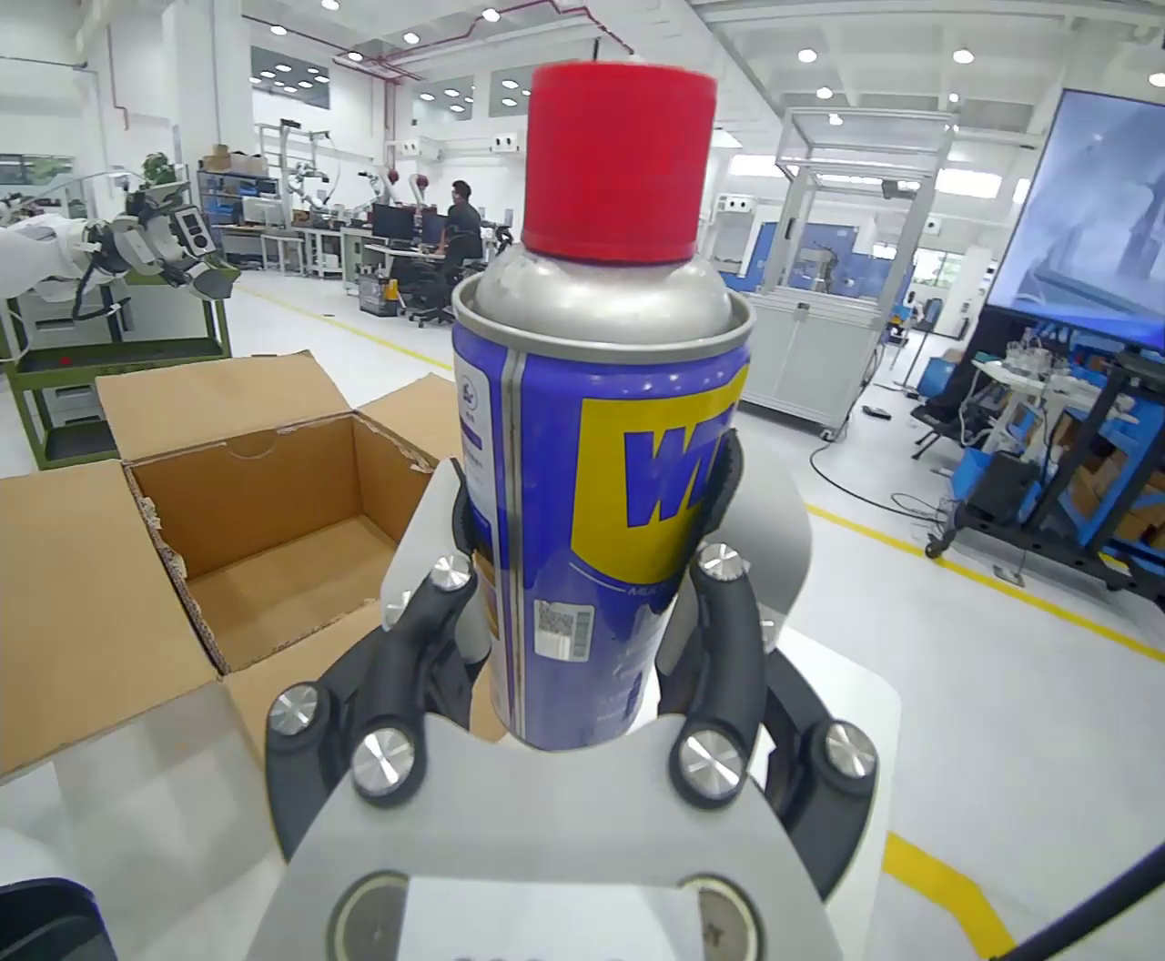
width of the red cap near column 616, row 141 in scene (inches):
1.2
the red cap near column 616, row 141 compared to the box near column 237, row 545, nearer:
red cap
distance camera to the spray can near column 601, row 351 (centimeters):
6.8
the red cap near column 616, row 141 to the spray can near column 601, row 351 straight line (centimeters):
3.2
